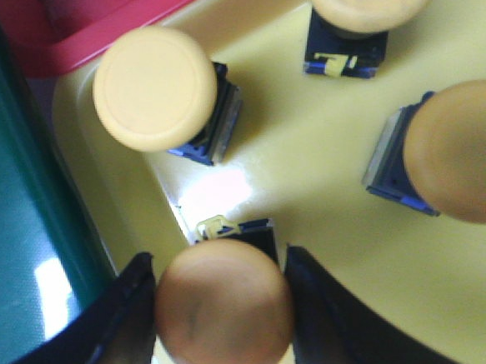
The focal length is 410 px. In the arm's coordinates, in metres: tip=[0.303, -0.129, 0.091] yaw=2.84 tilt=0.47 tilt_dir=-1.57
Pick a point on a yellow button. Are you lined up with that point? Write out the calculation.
Yellow button: at (155, 83)
Spot straight below the gripper: (227, 282)
Error right in the picture ≈ -0.020 m
Error up in the picture ≈ 0.059 m
Picture right, in the arm's axes = (cos(yaw), sin(yaw)) = (cos(2.84), sin(2.84)) = (-0.955, 0.297)
Picture up, in the arm's axes = (-sin(yaw), cos(yaw)) = (-0.297, -0.955)
Move = error right × picture right + error up × picture up = -0.020 × (-0.955, 0.297) + 0.059 × (-0.297, -0.955) = (0.002, -0.062) m
Target = tip + move = (0.303, -0.129) + (0.002, -0.062) = (0.305, -0.191) m
Distance to move = √(0.002² + (-0.062)²) = 0.062 m
Lined up (within 0.02 m)? 0.062 ≥ 0.02, so no
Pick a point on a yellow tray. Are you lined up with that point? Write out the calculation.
Yellow tray: at (307, 132)
Spot straight below the gripper: (227, 282)
Error right in the picture ≈ 0.027 m
Error up in the picture ≈ 0.055 m
Picture right, in the arm's axes = (cos(yaw), sin(yaw)) = (cos(2.84), sin(2.84)) = (-0.955, 0.297)
Picture up, in the arm's axes = (-sin(yaw), cos(yaw)) = (-0.297, -0.955)
Move = error right × picture right + error up × picture up = 0.027 × (-0.955, 0.297) + 0.055 × (-0.297, -0.955) = (-0.042, -0.045) m
Target = tip + move = (0.303, -0.129) + (-0.042, -0.045) = (0.261, -0.174) m
Distance to move = √((-0.042)² + (-0.045)²) = 0.062 m
Lined up (within 0.02 m)? 0.062 ≥ 0.02, so no
